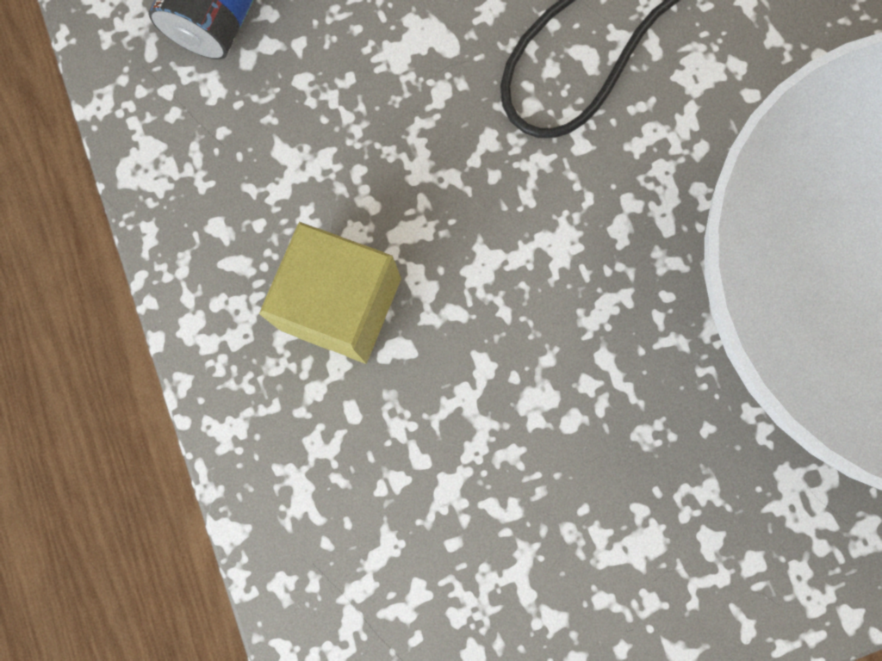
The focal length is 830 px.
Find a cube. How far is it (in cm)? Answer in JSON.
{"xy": [332, 292], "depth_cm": 28.9}
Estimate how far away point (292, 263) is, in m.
0.291
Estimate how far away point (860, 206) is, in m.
0.318
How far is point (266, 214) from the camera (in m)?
0.333
